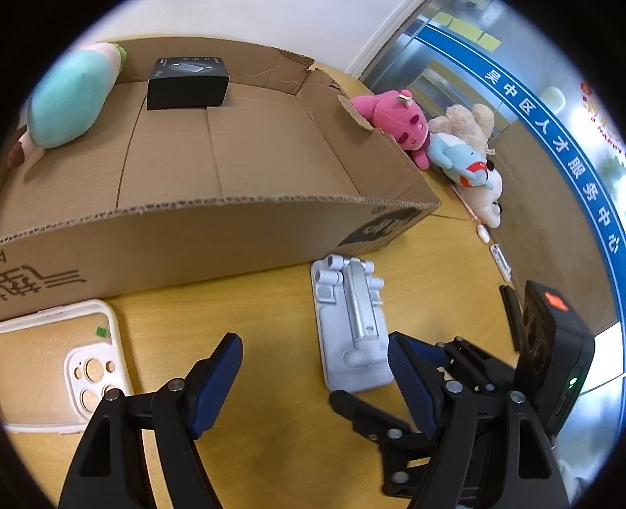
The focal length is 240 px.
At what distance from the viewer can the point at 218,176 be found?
0.628ft

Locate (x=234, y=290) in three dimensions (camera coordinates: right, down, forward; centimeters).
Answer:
(-5.6, 1.4, 16.2)

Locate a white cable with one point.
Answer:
[482, 234]

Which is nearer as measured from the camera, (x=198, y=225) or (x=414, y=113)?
(x=198, y=225)

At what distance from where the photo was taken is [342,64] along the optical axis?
73.0 centimetres

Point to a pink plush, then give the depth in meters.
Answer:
(395, 117), 0.397 meters

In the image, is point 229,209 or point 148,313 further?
point 148,313

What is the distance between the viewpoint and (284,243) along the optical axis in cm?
14.1

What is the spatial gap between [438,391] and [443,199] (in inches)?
20.80

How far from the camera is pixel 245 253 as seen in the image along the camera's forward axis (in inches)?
5.26

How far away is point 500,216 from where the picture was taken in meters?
0.56

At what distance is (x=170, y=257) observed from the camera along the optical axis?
4.03 inches

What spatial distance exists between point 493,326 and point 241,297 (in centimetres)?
43.3

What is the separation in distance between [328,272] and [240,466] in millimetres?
155

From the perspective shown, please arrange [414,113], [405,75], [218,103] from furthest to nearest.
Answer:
[405,75], [414,113], [218,103]

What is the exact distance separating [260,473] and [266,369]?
0.244 feet

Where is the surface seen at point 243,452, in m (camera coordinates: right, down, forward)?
(-0.044, 0.112, 0.113)

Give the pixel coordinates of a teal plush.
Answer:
(69, 102)

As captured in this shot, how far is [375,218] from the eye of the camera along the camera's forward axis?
15.6 centimetres

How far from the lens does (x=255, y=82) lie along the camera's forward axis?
0.30 m

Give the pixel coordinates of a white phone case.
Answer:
(65, 360)

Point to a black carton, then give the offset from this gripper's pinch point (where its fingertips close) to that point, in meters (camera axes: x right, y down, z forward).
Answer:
(187,84), offset (-0.144, -0.247, 0.053)

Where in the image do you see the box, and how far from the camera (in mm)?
(219, 218), 90 mm
